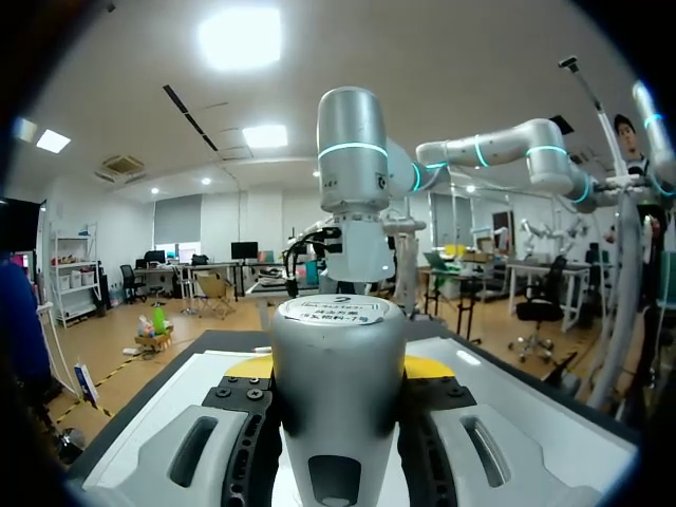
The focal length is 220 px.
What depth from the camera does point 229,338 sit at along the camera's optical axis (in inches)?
20.19

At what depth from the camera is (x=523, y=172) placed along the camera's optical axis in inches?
121.44

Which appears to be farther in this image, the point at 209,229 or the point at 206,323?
the point at 209,229

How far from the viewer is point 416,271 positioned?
2.168m

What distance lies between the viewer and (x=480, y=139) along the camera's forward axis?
0.471 m

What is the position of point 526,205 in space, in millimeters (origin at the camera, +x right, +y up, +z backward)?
(4178, 1285, -3727)

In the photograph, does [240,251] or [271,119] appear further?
[240,251]

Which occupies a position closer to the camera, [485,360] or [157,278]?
[485,360]

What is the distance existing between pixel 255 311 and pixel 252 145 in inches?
106.23

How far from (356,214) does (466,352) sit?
14.58 inches

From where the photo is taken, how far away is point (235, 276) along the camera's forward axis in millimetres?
4224

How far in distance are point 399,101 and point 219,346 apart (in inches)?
108.05

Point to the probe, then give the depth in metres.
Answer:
(338, 392), 0.064 metres

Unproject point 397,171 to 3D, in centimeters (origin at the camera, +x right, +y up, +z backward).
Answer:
(9.2, 15.4, -35.4)

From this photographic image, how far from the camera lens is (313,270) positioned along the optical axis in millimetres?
1492

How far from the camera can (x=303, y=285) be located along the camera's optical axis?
1.464 m

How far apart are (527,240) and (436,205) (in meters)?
2.362

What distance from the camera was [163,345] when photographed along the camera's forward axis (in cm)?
171.1
